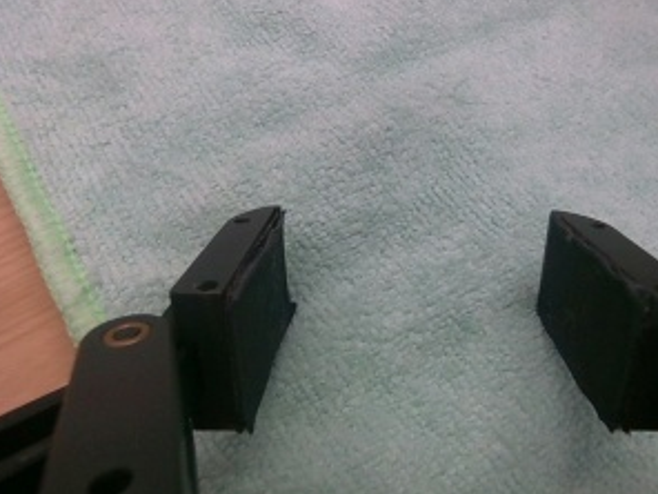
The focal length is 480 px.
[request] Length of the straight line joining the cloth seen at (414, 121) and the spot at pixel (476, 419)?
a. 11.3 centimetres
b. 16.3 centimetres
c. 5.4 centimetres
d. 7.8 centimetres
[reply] d
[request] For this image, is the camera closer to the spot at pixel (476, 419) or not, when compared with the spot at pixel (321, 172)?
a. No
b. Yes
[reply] b
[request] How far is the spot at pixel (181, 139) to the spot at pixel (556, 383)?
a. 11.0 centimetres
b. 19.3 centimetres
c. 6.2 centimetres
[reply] a
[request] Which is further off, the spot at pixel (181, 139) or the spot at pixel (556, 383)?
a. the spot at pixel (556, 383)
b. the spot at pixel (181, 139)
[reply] b
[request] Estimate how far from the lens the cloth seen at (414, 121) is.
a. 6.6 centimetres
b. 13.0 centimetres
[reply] b
